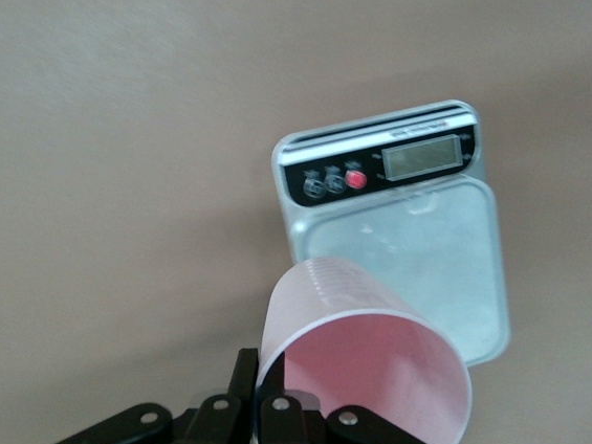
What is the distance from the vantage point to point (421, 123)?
27.5 cm

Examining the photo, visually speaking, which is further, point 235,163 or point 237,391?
point 235,163

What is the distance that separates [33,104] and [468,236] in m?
0.305

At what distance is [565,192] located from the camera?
1.091 ft

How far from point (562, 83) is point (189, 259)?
1.018 ft

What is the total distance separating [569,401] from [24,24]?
1.750 feet

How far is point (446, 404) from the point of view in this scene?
149mm

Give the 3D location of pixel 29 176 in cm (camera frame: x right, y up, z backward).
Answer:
(-17.7, 3.0, -26.4)

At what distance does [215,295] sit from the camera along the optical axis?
0.305 meters

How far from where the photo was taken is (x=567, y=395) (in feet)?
1.257

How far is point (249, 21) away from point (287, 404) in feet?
0.780

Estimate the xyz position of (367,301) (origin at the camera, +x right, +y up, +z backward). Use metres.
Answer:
(0.025, -0.028, -0.142)

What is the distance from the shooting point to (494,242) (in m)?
0.294

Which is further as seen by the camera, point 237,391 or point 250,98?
point 250,98

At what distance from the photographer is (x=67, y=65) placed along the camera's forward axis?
0.828 ft

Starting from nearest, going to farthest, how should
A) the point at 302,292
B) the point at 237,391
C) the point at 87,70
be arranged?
the point at 237,391 < the point at 302,292 < the point at 87,70

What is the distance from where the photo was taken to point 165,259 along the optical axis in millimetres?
292

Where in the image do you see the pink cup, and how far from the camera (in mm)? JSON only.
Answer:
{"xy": [367, 375], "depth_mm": 194}

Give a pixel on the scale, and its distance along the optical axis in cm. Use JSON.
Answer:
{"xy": [419, 249], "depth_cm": 28.4}
